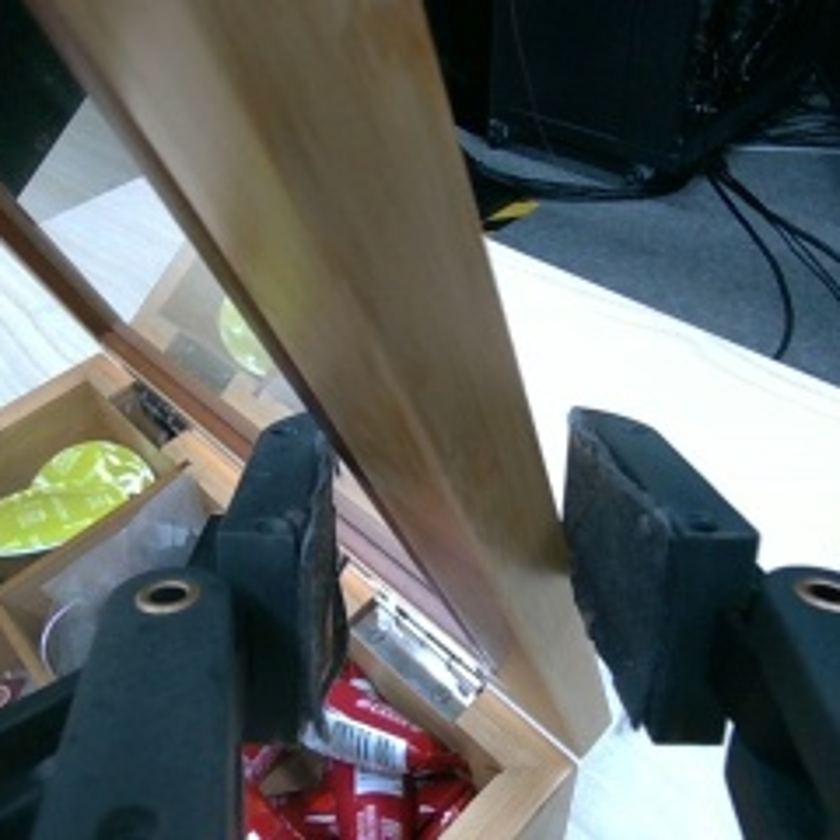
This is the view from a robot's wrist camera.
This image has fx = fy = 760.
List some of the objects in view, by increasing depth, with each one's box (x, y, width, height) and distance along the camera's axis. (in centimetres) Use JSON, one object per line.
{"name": "red snack packet", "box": [301, 662, 165, 112], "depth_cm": 18.8}
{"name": "green coffee pod", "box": [32, 441, 126, 56], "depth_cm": 28.7}
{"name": "black computer tower", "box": [486, 0, 340, 175], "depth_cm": 152.6}
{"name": "black cable", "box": [462, 147, 228, 56], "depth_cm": 166.3}

